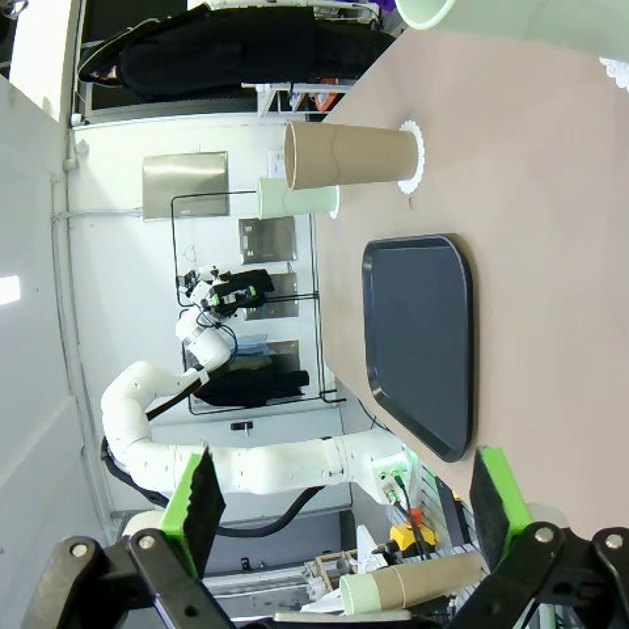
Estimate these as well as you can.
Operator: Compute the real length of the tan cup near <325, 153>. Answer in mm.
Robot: Approximately 166 mm.
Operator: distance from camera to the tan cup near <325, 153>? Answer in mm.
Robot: Estimated at 530 mm.
